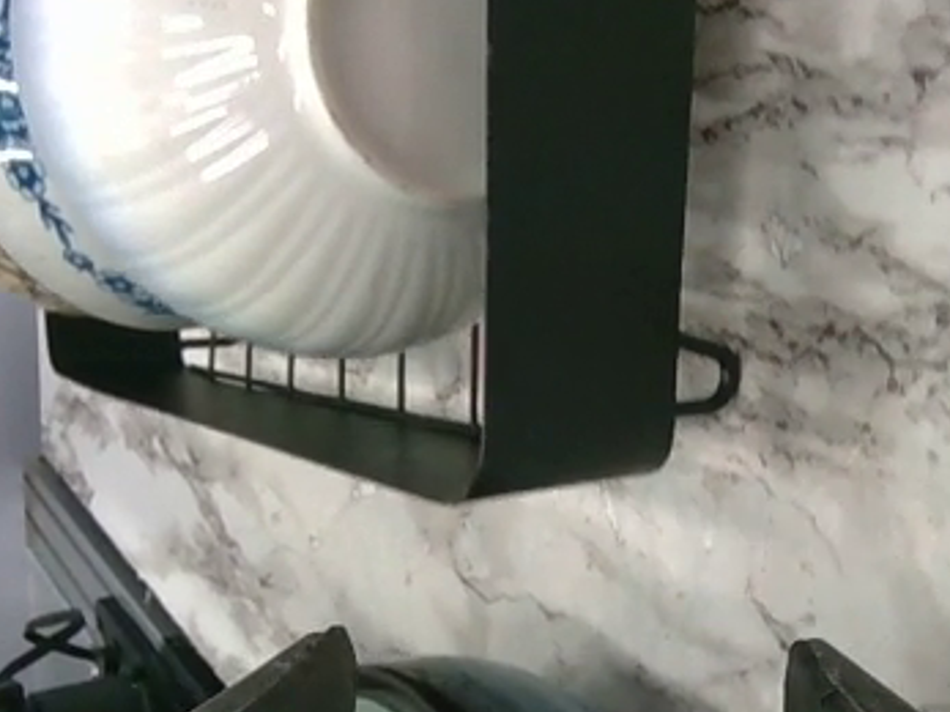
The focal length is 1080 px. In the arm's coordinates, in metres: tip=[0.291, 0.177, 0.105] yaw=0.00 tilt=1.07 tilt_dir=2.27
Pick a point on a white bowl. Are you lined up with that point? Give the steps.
White bowl: at (253, 31)
Where the gripper would land if lowered vertically: (944, 574)
Offset right in the picture ≈ -0.061 m
Offset up in the picture ≈ 0.097 m
Picture right, in the arm's axes = (cos(yaw), sin(yaw)) = (cos(0.00), sin(0.00)) = (1.000, 0.000)
Picture up, in the arm's axes = (-sin(yaw), cos(yaw)) = (0.000, 1.000)
Move = offset right × picture right + offset up × picture up = -0.061 × (1.000, 0.000) + 0.097 × (0.000, 1.000) = (-0.061, 0.097) m
Goal = tip + move = (0.291, 0.177) + (-0.061, 0.097) = (0.230, 0.274) m
Length of the move = √((-0.061)² + 0.097²) = 0.115 m
Lined up (within 0.02 m)? 0.115 ≥ 0.02, so no
